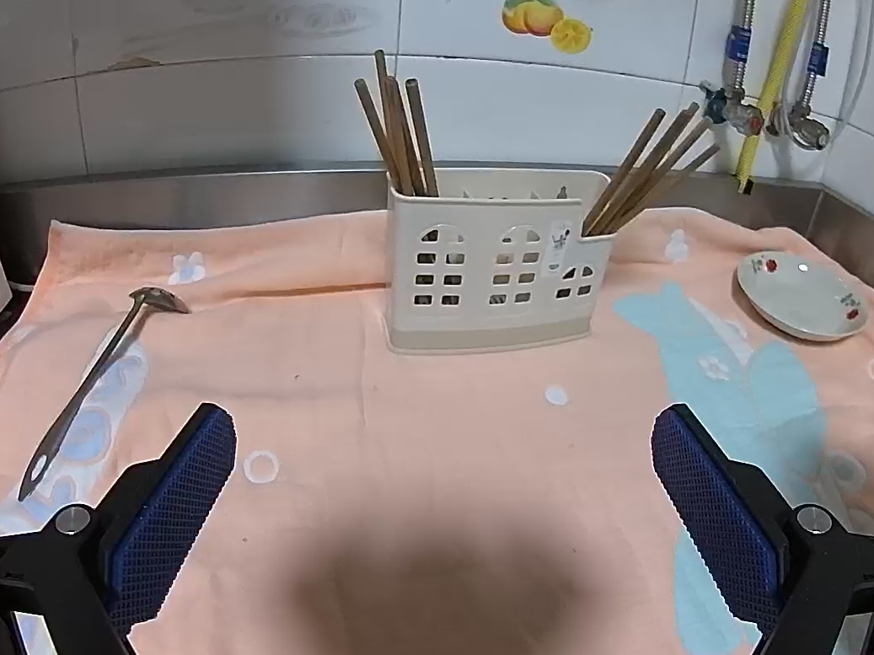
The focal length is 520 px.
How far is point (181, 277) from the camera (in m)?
0.479
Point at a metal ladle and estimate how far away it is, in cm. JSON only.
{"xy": [145, 297], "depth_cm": 40.6}
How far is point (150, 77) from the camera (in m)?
0.420
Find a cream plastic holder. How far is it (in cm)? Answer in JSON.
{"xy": [491, 263], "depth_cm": 40.5}
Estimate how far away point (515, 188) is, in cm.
44.6
